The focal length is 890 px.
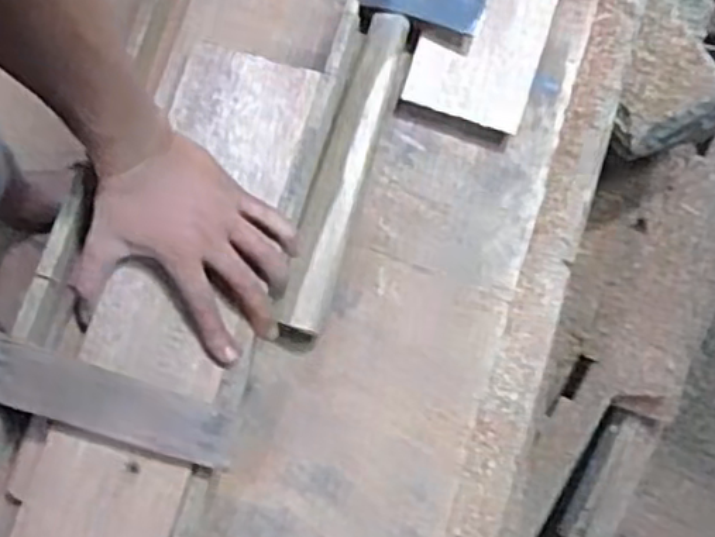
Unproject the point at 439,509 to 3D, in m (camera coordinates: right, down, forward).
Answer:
(0.066, 0.194, 0.726)

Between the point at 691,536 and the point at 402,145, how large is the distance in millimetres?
1145

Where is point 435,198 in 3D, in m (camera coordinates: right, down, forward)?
(0.068, -0.062, 0.785)

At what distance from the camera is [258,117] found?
0.690 m

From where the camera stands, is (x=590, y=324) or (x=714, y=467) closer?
(x=590, y=324)

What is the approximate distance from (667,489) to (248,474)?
1.122 m

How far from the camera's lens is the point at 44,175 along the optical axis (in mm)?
1384

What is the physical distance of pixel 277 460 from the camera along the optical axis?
723 mm

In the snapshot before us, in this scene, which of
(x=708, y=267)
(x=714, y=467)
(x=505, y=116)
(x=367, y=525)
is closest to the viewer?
(x=367, y=525)

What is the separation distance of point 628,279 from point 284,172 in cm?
69.4

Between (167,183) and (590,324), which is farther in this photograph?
(590,324)

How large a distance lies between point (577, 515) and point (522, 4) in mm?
811

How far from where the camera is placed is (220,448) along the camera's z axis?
61.6cm

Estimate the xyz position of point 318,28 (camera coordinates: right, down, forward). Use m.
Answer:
(-0.034, -0.205, 0.750)

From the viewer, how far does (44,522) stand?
24.73 inches

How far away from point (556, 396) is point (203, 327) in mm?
725

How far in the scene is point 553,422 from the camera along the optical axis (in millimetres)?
1235

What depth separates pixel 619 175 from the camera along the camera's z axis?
1.173m

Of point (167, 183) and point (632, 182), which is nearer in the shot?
point (167, 183)

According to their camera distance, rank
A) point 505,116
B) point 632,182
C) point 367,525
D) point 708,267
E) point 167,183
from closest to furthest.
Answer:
point 167,183 < point 367,525 < point 505,116 < point 632,182 < point 708,267

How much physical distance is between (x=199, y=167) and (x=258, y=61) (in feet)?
0.382

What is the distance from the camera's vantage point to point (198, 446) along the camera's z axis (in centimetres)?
61.4

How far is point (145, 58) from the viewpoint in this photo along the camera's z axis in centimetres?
73.8
